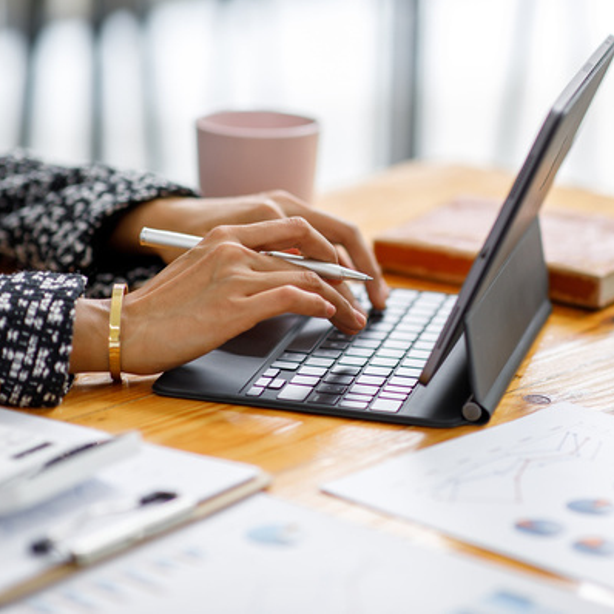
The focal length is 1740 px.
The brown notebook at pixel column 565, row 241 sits 50 in from the camera.
